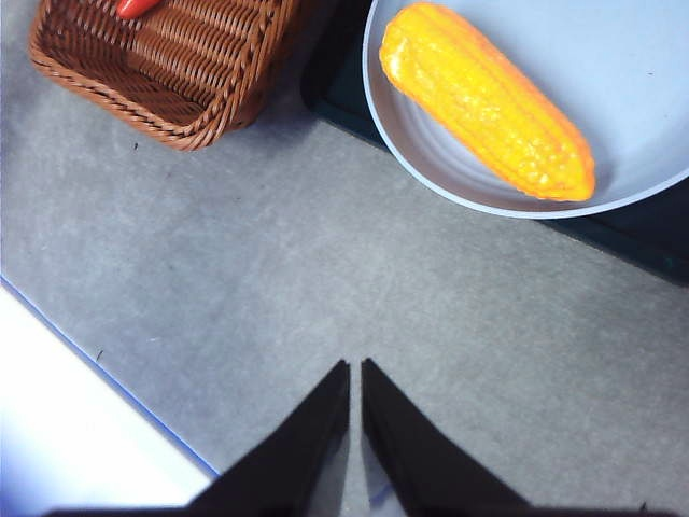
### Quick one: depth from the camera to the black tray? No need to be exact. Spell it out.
Twenty-four centimetres

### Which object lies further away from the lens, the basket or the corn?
The basket

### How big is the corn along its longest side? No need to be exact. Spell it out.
Thirteen centimetres

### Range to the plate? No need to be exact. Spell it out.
Twenty-five centimetres

